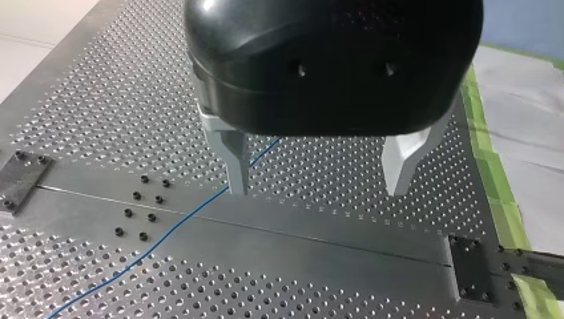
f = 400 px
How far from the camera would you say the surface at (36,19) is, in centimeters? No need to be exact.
About 169 centimeters
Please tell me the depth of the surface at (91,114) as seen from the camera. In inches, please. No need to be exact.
About 25 inches
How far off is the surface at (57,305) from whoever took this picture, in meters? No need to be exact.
About 0.44 meters
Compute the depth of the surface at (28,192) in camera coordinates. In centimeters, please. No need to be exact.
About 53 centimeters
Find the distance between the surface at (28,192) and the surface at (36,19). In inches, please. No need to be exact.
About 60 inches
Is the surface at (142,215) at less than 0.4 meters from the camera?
Nope
